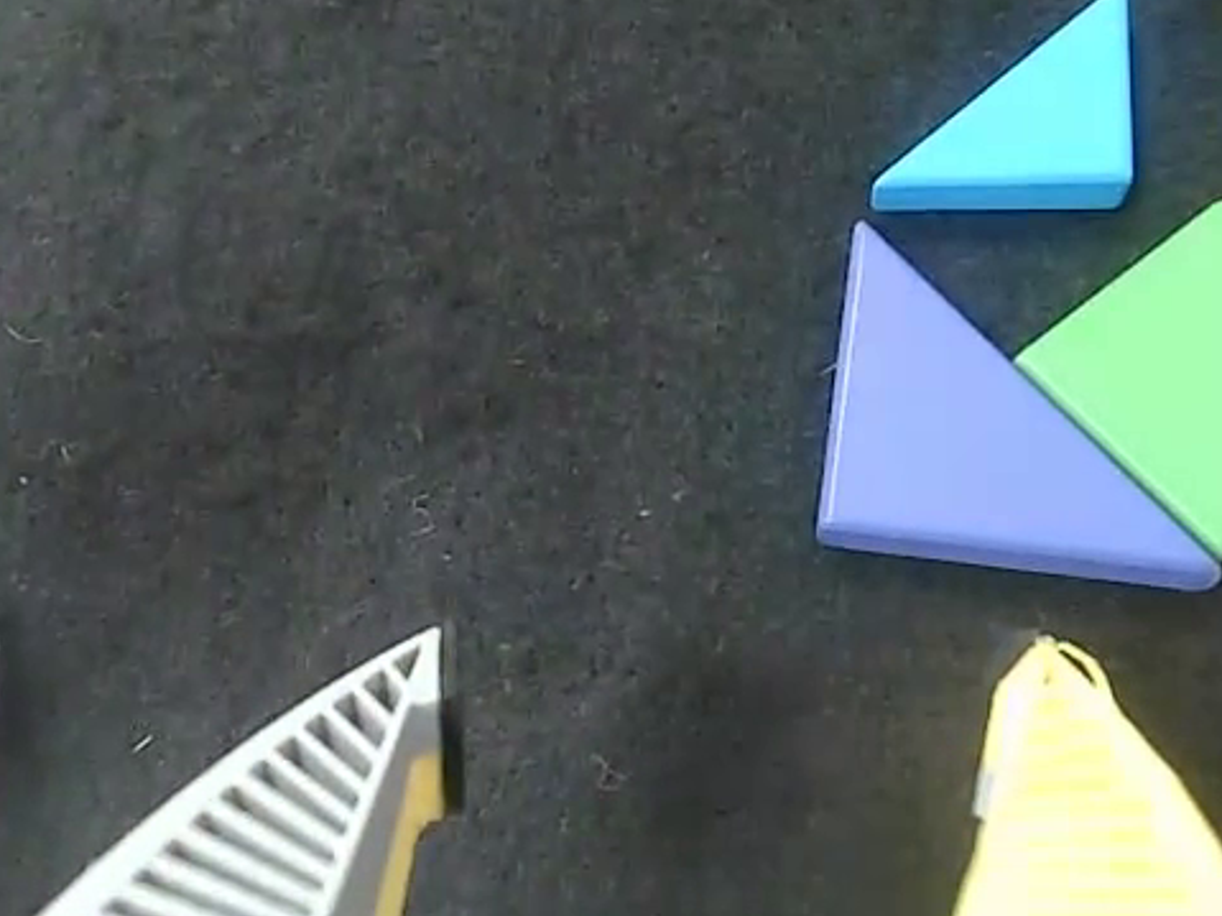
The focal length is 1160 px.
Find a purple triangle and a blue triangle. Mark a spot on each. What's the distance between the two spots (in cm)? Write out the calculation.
Purple triangle: at (947, 463), depth ≈ 14.7 cm
Blue triangle: at (1037, 118), depth ≈ 16.2 cm
Gap across the image ≈ 5.1 cm
Depth gap = 16.2 - 14.7 = 1.5 cm
Straight-line distance = sqrt(gap across the image^2 + depth gap^2) = sqrt(5.1^2 + 1.5^2) = 5.3 cm
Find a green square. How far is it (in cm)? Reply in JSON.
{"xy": [1202, 373], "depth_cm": 14.4}
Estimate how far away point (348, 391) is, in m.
0.181
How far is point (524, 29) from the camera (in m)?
0.198
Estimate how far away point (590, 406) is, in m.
0.171
